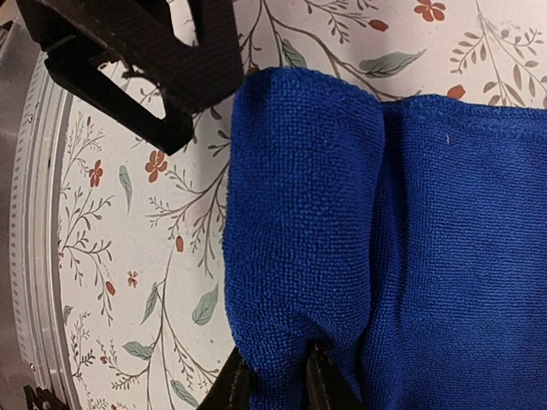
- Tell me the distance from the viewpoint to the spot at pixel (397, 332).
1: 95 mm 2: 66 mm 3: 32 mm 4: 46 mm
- 1
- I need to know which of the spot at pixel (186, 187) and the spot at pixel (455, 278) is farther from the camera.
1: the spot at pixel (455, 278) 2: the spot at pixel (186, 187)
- 2
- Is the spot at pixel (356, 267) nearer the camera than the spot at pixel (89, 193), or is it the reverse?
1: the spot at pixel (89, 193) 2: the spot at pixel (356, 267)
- 2
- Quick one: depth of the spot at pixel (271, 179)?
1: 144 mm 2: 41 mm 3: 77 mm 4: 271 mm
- 3
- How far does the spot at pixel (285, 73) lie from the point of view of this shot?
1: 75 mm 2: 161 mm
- 1
